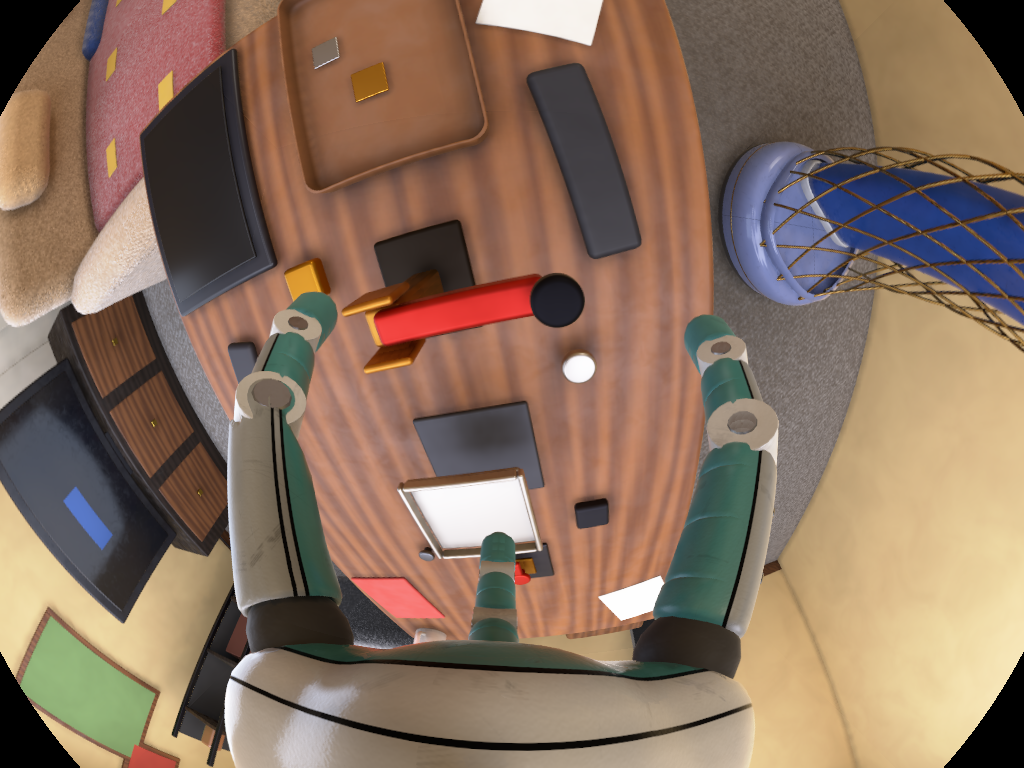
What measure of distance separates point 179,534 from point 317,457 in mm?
1773

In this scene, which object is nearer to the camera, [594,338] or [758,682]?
[594,338]

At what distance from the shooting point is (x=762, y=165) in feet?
2.269

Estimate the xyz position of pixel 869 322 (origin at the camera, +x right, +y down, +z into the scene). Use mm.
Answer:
(1795, -309, 1065)

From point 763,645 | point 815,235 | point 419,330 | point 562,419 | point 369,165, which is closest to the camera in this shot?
point 419,330

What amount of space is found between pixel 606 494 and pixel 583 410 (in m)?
0.155

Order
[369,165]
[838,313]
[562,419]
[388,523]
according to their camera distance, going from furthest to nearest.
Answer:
[838,313], [388,523], [562,419], [369,165]

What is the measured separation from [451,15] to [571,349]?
373 millimetres

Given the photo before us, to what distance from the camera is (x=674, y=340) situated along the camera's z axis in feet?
1.166

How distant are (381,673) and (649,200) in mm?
362

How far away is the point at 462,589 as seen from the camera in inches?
24.21

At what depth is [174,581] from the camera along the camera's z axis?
4.171ft

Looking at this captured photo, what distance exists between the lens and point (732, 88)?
0.696 m

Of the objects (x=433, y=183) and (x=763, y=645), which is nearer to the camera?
(x=433, y=183)

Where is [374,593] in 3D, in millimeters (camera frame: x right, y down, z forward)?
(-306, 466, 636)

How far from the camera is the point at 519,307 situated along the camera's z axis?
201 millimetres

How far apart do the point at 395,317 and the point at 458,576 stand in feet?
1.839

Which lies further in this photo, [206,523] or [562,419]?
[206,523]

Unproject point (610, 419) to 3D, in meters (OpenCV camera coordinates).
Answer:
(0.119, 0.043, 0.406)

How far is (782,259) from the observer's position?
771mm

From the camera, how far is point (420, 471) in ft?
1.479

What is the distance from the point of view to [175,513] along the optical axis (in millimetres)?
1071

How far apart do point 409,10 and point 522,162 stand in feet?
0.688
